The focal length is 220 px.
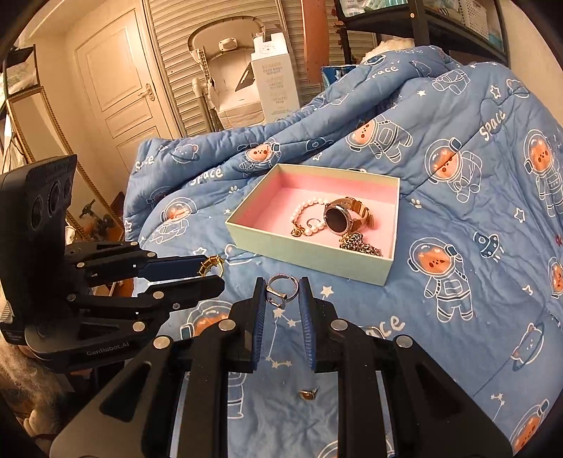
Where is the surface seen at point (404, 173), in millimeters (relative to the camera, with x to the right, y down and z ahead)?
(196, -85, 295)

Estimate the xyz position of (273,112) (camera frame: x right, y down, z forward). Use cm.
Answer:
(-2.4, -35.3, 59.9)

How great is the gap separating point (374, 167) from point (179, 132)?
1.50m

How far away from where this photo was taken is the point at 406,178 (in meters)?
0.29

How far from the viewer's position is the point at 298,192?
364mm

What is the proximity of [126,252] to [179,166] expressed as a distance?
0.28 metres

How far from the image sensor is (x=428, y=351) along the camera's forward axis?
146 millimetres

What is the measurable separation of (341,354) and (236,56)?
151.2cm

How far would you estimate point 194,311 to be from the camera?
0.734ft

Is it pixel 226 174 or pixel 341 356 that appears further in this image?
pixel 226 174

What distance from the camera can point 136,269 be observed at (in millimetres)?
138

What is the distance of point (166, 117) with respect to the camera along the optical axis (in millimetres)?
1703

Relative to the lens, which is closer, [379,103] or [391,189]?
[391,189]

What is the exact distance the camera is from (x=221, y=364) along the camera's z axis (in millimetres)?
60

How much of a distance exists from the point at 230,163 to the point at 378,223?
28.6cm

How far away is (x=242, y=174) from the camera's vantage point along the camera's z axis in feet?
1.35

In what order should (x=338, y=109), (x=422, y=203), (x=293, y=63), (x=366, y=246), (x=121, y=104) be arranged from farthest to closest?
(x=121, y=104) > (x=293, y=63) > (x=338, y=109) > (x=422, y=203) > (x=366, y=246)
